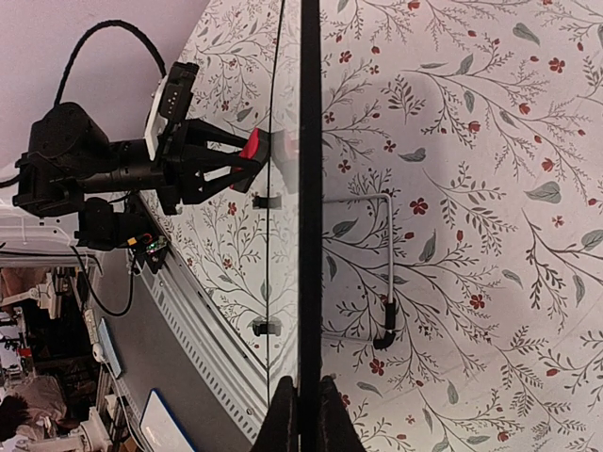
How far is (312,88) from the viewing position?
83 millimetres

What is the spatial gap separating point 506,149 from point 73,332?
13.777 feet

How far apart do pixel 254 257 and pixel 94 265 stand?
0.65 meters

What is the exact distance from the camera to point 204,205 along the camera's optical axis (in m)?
0.47

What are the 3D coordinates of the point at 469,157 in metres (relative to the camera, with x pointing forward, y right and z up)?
(0.263, 0.152, 0.061)

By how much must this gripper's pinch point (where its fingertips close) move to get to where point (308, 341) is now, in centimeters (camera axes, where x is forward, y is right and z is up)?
(-1.6, 0.0, 2.3)

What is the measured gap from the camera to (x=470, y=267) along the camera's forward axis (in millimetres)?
259

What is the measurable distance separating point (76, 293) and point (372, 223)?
106.6 centimetres

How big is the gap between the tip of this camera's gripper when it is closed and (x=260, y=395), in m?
0.36

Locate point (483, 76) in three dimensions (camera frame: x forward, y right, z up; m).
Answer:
(0.253, 0.173, 0.142)

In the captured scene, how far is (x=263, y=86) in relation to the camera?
0.42 meters

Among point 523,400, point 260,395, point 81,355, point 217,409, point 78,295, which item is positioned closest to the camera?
point 523,400

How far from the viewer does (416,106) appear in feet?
0.96

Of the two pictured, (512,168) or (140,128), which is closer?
(512,168)

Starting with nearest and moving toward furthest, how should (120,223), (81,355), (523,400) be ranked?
(523,400), (120,223), (81,355)

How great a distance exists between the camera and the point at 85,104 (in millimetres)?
538

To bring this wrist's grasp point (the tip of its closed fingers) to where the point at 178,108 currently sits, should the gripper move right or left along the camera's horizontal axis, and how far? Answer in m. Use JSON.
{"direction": "left", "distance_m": 0.112}

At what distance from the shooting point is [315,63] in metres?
0.08

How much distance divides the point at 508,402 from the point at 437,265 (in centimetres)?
15.3

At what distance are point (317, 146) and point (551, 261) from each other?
0.25 m

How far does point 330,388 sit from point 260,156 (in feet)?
0.86

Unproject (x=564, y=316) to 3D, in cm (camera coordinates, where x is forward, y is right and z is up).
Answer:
(20.4, 22.4, -7.9)

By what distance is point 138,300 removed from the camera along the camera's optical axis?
60.2 cm

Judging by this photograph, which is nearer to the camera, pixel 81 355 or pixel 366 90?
pixel 366 90

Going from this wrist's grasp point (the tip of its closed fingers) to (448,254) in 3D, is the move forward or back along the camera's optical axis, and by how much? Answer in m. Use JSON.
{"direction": "forward", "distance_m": 0.179}

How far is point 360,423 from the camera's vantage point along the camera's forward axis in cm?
30.9

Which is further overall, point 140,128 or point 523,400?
point 140,128
